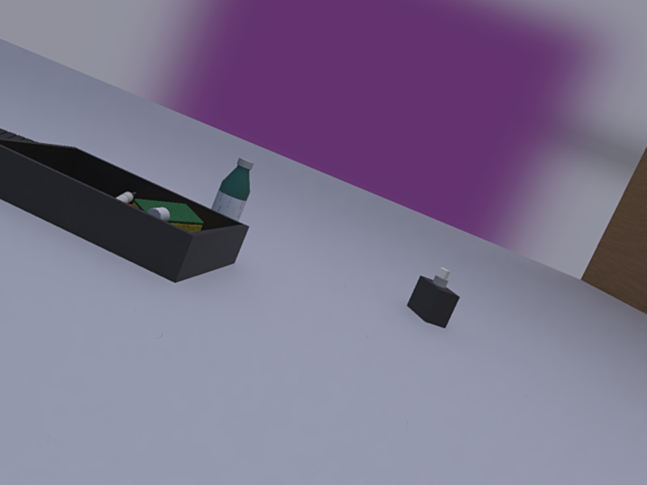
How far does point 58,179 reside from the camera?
94.1 centimetres

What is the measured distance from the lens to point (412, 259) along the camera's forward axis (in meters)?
2.303

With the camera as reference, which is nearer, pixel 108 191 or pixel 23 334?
pixel 23 334

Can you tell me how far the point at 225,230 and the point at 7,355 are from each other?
0.518m

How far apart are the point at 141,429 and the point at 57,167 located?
0.799m

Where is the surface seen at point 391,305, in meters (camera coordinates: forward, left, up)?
(1.378, -0.149, -0.138)

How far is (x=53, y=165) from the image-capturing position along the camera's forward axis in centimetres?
116.1

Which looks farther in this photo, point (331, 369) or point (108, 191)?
point (108, 191)

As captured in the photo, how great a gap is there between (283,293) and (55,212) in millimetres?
393

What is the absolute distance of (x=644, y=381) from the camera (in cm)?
179.9

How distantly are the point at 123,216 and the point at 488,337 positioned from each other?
912mm

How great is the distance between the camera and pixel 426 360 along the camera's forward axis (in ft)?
3.517

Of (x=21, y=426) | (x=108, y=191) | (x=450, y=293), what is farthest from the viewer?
(x=450, y=293)

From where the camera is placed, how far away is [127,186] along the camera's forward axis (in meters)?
1.190

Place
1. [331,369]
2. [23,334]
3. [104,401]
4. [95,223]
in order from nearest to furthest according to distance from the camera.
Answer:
[104,401] → [23,334] → [331,369] → [95,223]

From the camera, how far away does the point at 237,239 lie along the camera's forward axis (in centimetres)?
112.3

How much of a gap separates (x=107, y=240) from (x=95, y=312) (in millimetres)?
251

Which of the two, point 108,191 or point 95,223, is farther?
point 108,191

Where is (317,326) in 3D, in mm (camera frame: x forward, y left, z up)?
(1002, 10, -133)

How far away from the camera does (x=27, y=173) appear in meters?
0.951

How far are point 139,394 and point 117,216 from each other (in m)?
0.420

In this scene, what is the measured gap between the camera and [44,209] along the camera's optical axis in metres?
0.950

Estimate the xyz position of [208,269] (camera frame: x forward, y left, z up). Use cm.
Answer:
(103.8, 18.9, -4.4)
